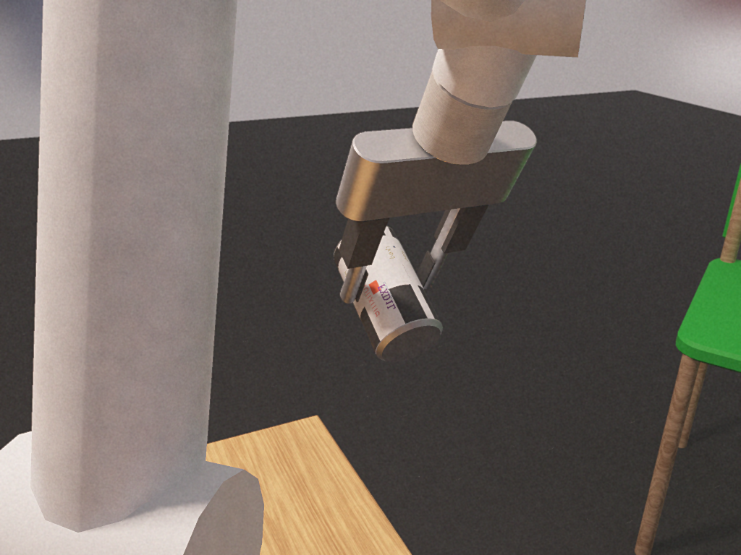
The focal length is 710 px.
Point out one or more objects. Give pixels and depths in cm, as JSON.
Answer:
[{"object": "can", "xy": [394, 304], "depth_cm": 63.2}]

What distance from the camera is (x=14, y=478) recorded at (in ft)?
0.843

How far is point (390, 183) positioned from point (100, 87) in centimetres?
31.9

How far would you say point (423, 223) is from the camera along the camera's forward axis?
2.867 m

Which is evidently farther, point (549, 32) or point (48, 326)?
point (549, 32)

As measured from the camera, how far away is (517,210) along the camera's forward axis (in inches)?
119.50

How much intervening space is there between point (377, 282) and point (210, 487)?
0.405m

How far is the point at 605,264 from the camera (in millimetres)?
2535

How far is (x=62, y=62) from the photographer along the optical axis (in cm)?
22.0

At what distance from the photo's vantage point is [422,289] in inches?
25.87

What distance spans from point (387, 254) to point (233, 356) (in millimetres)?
1334

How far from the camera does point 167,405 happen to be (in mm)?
243

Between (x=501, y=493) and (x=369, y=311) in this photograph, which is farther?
(x=501, y=493)

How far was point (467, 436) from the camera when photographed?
1.630 m

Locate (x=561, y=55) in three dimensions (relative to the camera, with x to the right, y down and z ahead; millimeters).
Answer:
(118, -137, 438)

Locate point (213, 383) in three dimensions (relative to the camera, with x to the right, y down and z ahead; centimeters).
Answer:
(-39.9, 26.9, 180.0)

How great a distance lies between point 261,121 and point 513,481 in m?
3.408

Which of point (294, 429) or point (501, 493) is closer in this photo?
point (294, 429)
